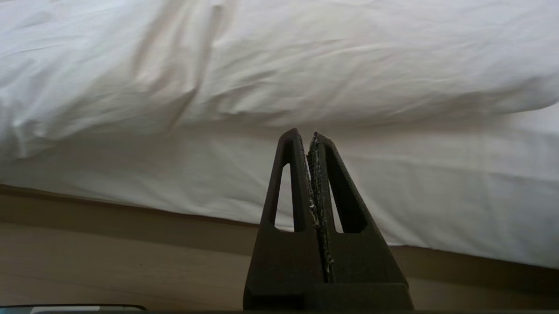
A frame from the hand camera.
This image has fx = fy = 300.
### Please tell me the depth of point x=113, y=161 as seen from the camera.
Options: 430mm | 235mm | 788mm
430mm

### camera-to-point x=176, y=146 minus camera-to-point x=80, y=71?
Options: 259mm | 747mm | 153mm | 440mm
153mm

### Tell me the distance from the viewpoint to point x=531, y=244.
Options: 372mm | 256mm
372mm

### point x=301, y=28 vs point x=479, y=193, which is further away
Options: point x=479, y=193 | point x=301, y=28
point x=479, y=193

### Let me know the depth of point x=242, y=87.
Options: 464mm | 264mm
264mm

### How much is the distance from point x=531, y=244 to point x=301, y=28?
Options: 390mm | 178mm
390mm

